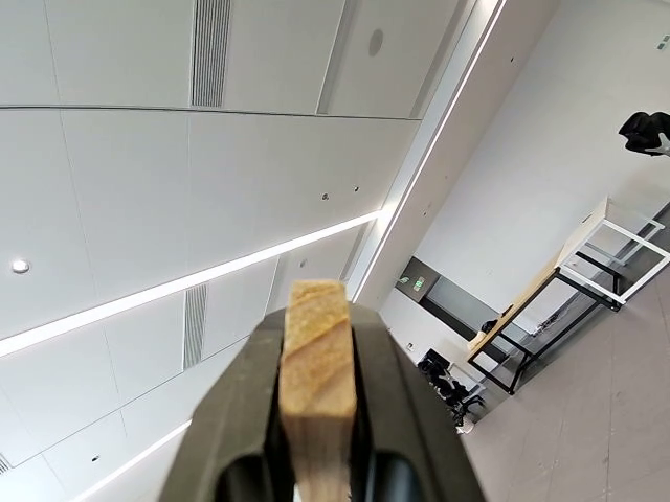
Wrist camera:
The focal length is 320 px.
[INFO] distant one of the point at column 41, row 174, the point at column 236, row 45: point at column 236, row 45
[INFO] the point at column 327, row 346 distance from viewpoint (centimetres): 7
[INFO] Euclidean the point at column 13, row 68–the point at column 37, row 173 (centimetres): 37
